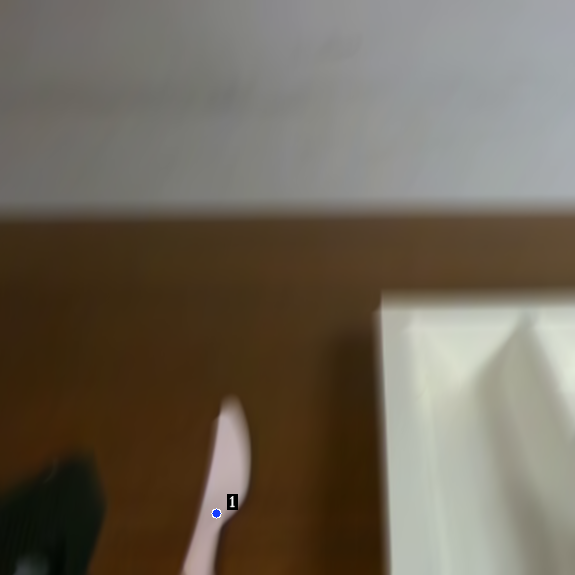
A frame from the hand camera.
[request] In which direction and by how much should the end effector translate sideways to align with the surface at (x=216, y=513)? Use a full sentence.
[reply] Measured sideways from the fingers, the position of the surface at (x=216, y=513) is 7.6 cm left.
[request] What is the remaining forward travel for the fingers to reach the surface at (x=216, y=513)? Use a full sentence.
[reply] Measured along the approach axis, the fingertips are short of the surface at (x=216, y=513) by 12.9 cm.
